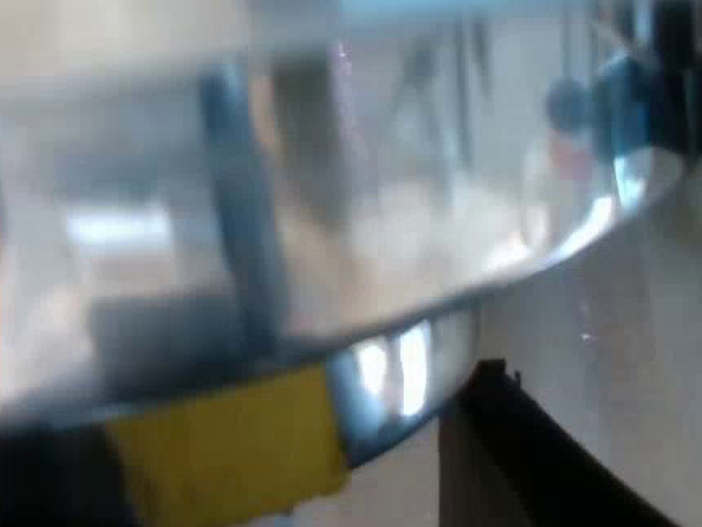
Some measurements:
Q1. What is the distance between the point at <688, 456> and the point at <610, 420>, measured point to point?
[A] 14 mm
[B] 26 mm
A1. [A] 14 mm

Q2. Can you tell how far the point at <624, 295> is from the camera?
[A] 166 mm
[B] 276 mm
[C] 460 mm
A2. [A] 166 mm

Q3. depth from camera for the point at <676, 464>
[A] 167 mm
[B] 103 mm
[C] 63 mm
[D] 272 mm
A3. [A] 167 mm

Q4. How far does the point at <548, 378> lie from the point of view of this shot?
[A] 167 mm
[B] 308 mm
A4. [A] 167 mm

Q5. Measure the straight-line distance from the point at <548, 378> to the point at <676, 464>.
A5. 25 mm

